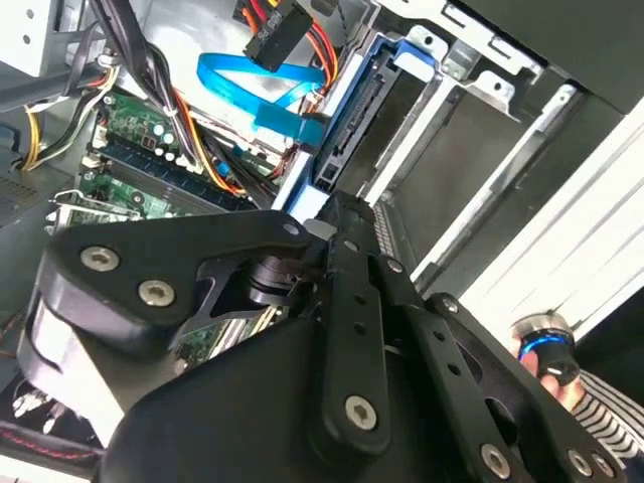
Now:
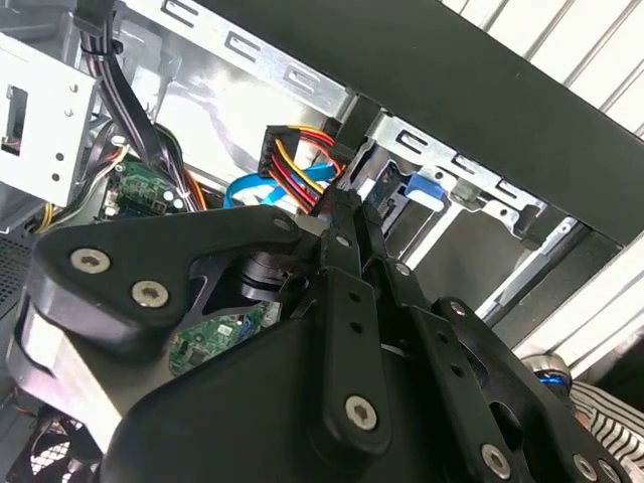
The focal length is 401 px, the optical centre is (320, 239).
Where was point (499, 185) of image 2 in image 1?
[492, 43]
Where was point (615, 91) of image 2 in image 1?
hidden
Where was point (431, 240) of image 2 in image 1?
[422, 124]
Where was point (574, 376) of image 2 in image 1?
[576, 338]
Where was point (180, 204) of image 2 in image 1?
[171, 138]
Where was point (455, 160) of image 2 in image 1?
[444, 11]
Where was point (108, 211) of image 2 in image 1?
[95, 144]
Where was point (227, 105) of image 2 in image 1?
[219, 35]
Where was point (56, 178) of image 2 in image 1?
[27, 40]
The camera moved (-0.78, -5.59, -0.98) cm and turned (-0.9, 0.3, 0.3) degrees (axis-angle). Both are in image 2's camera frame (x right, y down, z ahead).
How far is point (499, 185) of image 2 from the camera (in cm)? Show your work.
Same point in image 1: (492, 43)
Lens distortion: small
Without the rotation = (492, 43) rotated by (0.9, -0.3, -0.3) degrees = (490, 35)
Shift in y = 35 - 185 = -150 px
Pixels from centre = 35 - 239 = -204 px
Depth = (focal length * move down - pixels from centre * move ahead) / shift = (401 * (-5.59) - (-204) * (-0.98)) / (-150) = (-2241.59 - 199.92) / (-150) = -2441.51 / (-150) = 16.3 cm
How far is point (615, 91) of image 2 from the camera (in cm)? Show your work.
Same point in image 1: hidden, so can't triangulate
Depth: about 30.8 cm
